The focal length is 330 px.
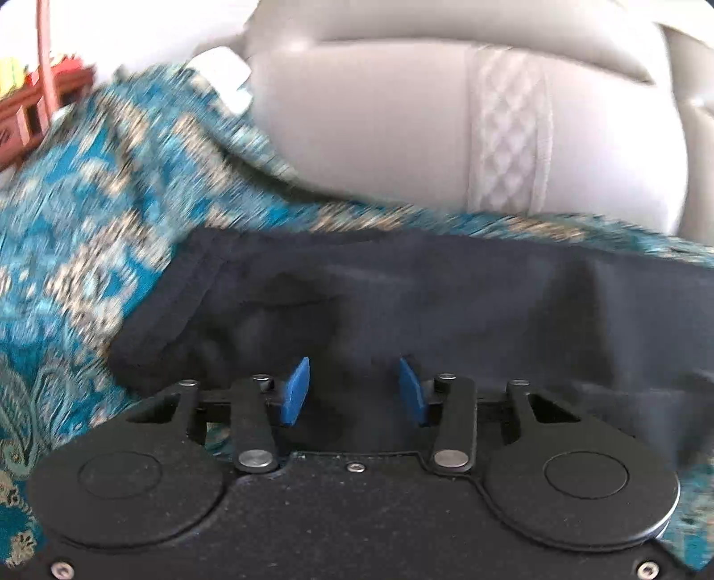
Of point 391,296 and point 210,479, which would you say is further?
point 391,296

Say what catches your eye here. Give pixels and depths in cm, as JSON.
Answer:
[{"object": "teal patterned cloth", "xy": [89, 268], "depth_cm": 20.2}, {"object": "black pants", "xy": [446, 304], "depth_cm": 20.5}, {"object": "sofa", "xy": [379, 134], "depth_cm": 37.9}]

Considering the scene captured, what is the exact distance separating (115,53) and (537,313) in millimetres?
1149

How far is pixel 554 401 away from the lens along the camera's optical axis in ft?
0.26

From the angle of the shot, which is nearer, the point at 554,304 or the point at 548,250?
the point at 554,304

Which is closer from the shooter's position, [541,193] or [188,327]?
[188,327]

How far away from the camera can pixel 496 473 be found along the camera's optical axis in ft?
0.18

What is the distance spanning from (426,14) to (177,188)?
15.23 inches

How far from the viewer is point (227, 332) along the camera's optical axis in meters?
0.23

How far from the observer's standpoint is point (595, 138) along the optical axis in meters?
0.32

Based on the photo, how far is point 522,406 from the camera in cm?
7.7

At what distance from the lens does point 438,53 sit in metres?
0.34

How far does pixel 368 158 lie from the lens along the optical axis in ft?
1.29

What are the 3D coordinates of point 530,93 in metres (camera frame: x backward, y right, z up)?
(-0.315, 0.214, 0.229)

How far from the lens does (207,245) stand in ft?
0.93

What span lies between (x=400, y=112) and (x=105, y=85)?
37.5 centimetres

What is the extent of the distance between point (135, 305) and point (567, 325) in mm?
321

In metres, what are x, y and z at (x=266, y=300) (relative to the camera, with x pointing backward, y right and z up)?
(-0.240, -0.065, -0.014)
